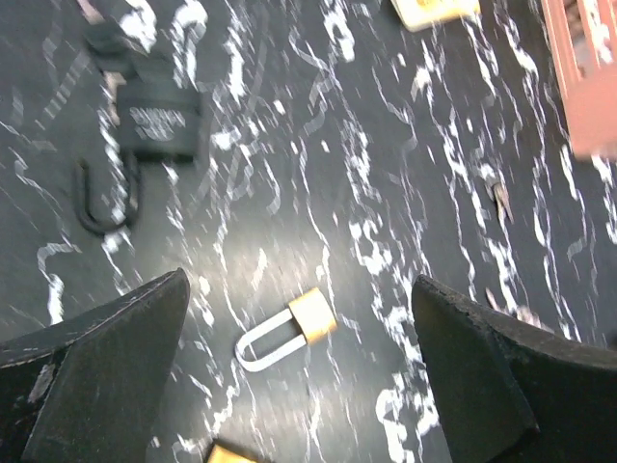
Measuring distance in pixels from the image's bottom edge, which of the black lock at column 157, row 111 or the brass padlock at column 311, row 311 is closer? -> the brass padlock
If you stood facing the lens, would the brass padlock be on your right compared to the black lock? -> no
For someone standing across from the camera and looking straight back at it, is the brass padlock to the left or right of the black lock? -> left
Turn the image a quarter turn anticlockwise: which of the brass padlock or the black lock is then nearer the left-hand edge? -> the black lock
